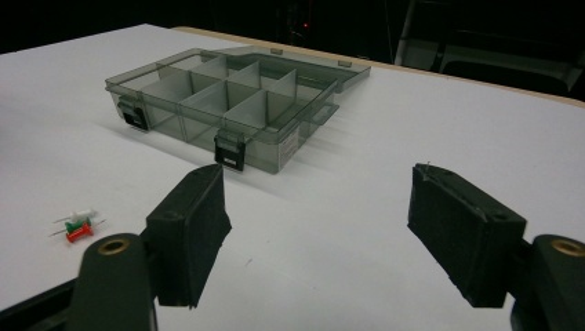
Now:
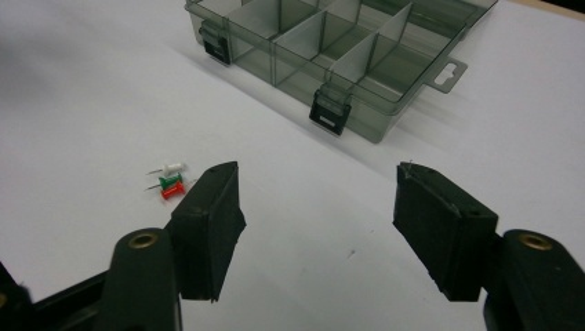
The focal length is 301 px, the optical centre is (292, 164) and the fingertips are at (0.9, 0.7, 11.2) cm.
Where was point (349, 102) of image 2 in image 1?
[242, 140]
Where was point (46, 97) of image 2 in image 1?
out of view
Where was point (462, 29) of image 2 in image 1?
[334, 83]
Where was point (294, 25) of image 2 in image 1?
[198, 91]
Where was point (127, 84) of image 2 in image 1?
[47, 154]
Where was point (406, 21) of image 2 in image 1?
[296, 83]
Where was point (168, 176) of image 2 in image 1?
[76, 222]
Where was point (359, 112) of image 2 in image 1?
[257, 151]
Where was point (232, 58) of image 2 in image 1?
[150, 125]
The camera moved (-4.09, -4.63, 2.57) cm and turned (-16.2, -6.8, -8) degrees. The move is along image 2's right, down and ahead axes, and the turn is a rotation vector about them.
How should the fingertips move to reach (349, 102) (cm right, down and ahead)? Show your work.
Same point in image 1: (242, 140)
Lens distortion: small
With the camera's turn undone = (242, 140) rotated by (16.2, 6.8, 8) degrees = (286, 46)
Shift in x = 286 - 349 = -63 px
Pixels from centre = 286 - 292 = -6 px
Depth = (focal length * move right - pixels from centre * move ahead) / shift = (301 * (-4.09) - (-6) * 2.57) / (-63) = (-1231.09 - (-15.42)) / (-63) = -1215.67 / (-63) = 19.3 cm
Right of the camera = (x - centre x) * depth / focal length = (349 - 292) * 19.3 / 301 = 3.7 cm
Down from the camera = (y - centre y) * depth / focal length = (102 - 164) * 19.3 / 301 = -4.0 cm
Offset = (right, down, depth) - fingertips = (3.7, -4.0, 19.3) - (0.9, 0.7, 11.2) = (2.8, -4.7, 8.1) cm
If I closed now, would that point be between the fingertips? no
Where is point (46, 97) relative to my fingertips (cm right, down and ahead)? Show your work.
Same point in image 1: out of view, so can't triangulate
Depth by eye ≈ 22.8 cm
Right of the camera ≈ -18.8 cm
Down from the camera ≈ -5.2 cm
Offset = (right, down, depth) - fingertips = (-18.8, -5.2, 22.8) - (0.9, 0.7, 11.2) = (-19.7, -5.9, 11.6) cm
If I closed now, would that point be between the fingertips? no
